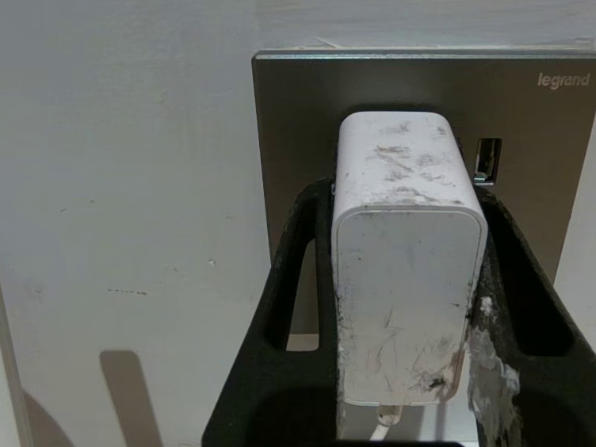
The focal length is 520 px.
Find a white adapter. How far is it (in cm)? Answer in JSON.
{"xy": [410, 222], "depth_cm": 9.6}
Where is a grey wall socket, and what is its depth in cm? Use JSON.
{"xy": [512, 95], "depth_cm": 13.2}
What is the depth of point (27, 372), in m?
0.187
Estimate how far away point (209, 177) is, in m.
0.151
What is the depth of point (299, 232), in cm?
11.2
